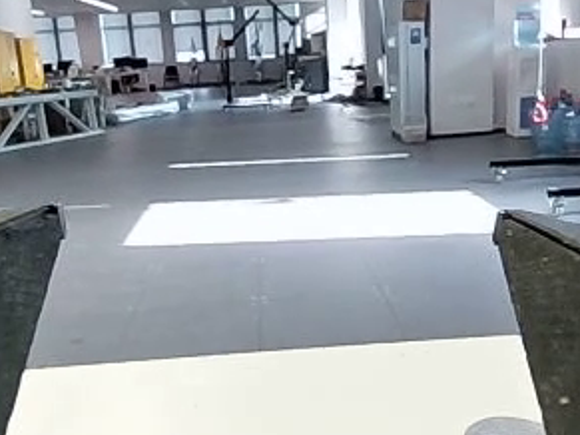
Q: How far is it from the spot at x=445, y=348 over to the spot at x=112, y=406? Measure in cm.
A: Close to 23.2 cm.
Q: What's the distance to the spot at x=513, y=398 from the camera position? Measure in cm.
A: Around 38.6 cm.
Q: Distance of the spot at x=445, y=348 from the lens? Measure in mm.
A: Roughly 443 mm from the viewpoint.
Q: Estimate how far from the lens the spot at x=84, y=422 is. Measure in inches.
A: Approximately 15.2 in.
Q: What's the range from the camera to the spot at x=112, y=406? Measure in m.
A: Somewhere near 0.401 m.
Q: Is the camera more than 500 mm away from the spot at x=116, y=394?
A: no
